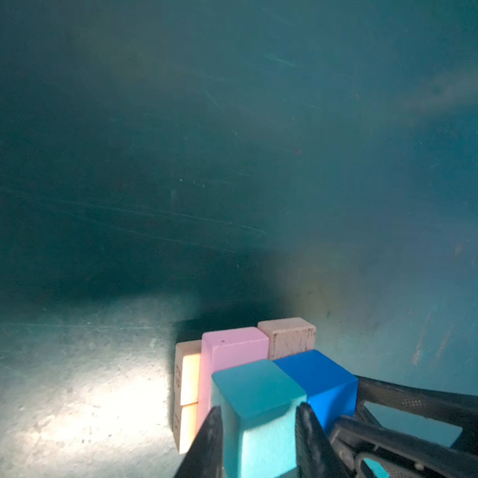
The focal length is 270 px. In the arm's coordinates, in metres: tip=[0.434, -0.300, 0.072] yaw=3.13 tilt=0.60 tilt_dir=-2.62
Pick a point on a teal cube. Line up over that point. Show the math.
Teal cube: pixel (257, 395)
Where the gripper would land: (256, 415)
Offset right in the picture: about 0.005 m
Offset up in the picture: about 0.001 m
Picture right, in the arm's axes = (cos(yaw), sin(yaw)) = (cos(3.13), sin(3.13)) = (-1.000, 0.012)
Picture up, in the arm's axes = (-sin(yaw), cos(yaw)) = (-0.012, -1.000)
Move = offset right * picture right + offset up * picture up = 0.005 * (-1.000, 0.012) + 0.001 * (-0.012, -1.000) = (-0.005, -0.001) m
Goal = tip + move = (0.434, -0.300) + (-0.005, -0.001) = (0.429, -0.301) m
Length of the move = sqrt((-0.005)^2 + (-0.001)^2) = 0.005 m
Lined up already (within 0.02 m)? 0.005 < 0.02, so yes
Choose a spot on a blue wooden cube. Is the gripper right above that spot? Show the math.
Blue wooden cube: pixel (328, 382)
Where the gripper would land: (256, 415)
Offset right in the picture: about 0.042 m
Offset up in the picture: about -0.006 m (measured parallel to the ground, though from here the point appears above the landing spot)
Picture right, in the arm's axes = (cos(yaw), sin(yaw)) = (cos(3.13), sin(3.13)) = (-1.000, 0.012)
Picture up, in the arm's axes = (-sin(yaw), cos(yaw)) = (-0.012, -1.000)
Move = offset right * picture right + offset up * picture up = 0.042 * (-1.000, 0.012) + (-0.006) * (-0.012, -1.000) = (-0.042, 0.007) m
Goal = tip + move = (0.434, -0.300) + (-0.042, 0.007) = (0.392, -0.293) m
Length of the move = sqrt((-0.042)^2 + 0.007^2) = 0.043 m
Lined up (within 0.02 m)? 0.043 >= 0.02, so no
